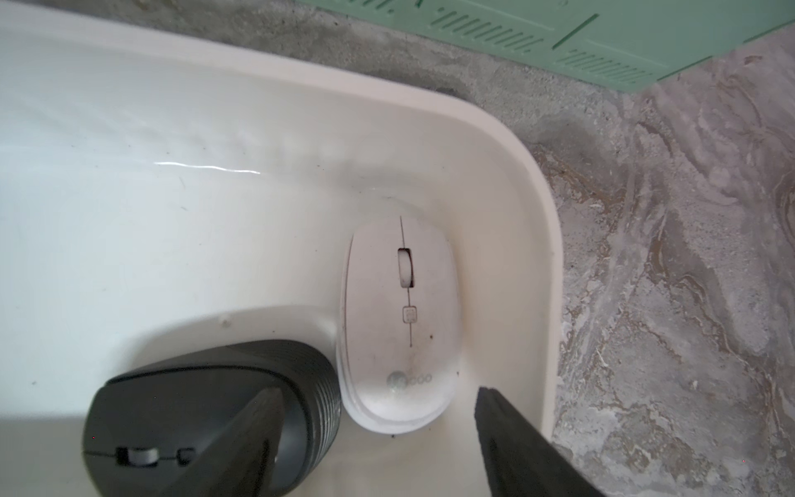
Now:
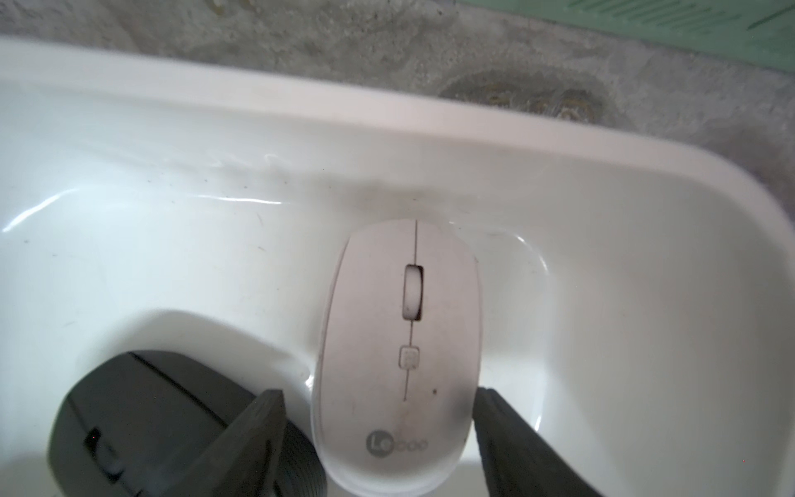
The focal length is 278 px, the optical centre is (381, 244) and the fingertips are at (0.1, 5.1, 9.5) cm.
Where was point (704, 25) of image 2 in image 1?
[524, 44]
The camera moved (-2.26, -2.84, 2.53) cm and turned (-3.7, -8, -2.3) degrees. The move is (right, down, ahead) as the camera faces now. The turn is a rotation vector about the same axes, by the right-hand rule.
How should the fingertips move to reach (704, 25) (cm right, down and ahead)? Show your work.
Same point in image 1: (524, 44)
Lens distortion: small
With the camera's turn undone = (524, 44) rotated by (3.7, 8, 2.3) degrees = (597, 2)
Shift in x = 597 − 704 = -107 px
Pixels from centre = 597 − 381 = 216 px
Depth = (focal length × move right − pixels from centre × move ahead) / shift = (278 × (-2.26) − 216 × 2.53) / (-107) = (-628.28 − 546.48) / (-107) = -1174.76 / (-107) = 11.0 cm
Right of the camera ≈ 12.8 cm
Down from the camera ≈ -8.1 cm
From the fingertips = (right, down, depth) − fingertips = (12.8, -8.1, 11.0) − (0.1, 5.1, 9.5) = (12.7, -13.2, 1.5) cm
Between the fingers? no
